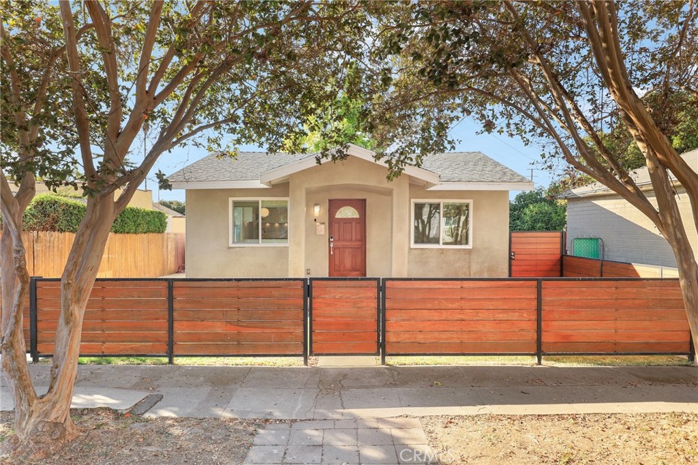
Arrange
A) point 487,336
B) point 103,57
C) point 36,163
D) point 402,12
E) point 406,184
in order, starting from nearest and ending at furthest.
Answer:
point 36,163
point 103,57
point 402,12
point 487,336
point 406,184

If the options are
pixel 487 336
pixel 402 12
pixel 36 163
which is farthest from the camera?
pixel 487 336

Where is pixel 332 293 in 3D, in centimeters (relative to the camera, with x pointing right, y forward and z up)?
(-24, 550, -86)

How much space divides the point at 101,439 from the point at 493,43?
5.78m

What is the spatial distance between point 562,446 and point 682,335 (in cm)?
365

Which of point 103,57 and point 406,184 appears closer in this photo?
point 103,57

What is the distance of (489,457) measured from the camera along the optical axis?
332cm

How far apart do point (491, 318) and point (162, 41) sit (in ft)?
19.0

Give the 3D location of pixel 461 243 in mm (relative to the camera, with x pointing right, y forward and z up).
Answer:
(3068, 10617, -287)

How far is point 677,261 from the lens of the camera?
405 cm

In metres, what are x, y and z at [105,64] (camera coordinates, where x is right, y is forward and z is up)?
(-2.46, 3.95, 1.70)

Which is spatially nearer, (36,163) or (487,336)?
(36,163)

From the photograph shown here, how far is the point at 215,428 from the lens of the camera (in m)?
3.80

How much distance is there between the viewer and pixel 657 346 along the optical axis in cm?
561

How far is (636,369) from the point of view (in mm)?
5379

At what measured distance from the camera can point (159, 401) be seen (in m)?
4.37

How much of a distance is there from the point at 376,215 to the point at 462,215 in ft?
7.71

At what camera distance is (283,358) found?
6.02m

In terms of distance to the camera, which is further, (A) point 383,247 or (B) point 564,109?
(A) point 383,247

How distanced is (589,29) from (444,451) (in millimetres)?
4349

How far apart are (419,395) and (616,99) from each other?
3768 millimetres

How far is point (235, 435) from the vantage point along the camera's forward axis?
3678 millimetres

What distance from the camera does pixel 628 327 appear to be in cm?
559
